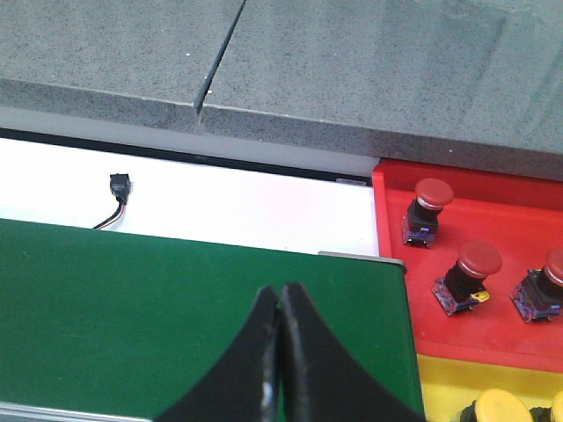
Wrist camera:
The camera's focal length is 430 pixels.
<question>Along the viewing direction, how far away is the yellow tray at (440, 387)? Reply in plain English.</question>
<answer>I'd say 37.8 centimetres.</answer>
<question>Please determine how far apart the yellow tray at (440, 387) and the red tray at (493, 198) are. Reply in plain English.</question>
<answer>About 26.4 centimetres, straight-line.</answer>
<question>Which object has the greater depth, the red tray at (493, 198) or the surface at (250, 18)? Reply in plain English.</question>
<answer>My answer is the surface at (250, 18).</answer>
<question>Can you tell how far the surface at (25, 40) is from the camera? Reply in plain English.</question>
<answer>I'd estimate 54.9 centimetres.</answer>
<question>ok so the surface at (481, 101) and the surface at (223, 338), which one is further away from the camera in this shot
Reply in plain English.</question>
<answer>The surface at (481, 101) is further.</answer>
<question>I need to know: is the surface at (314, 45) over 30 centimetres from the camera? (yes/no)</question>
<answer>yes</answer>
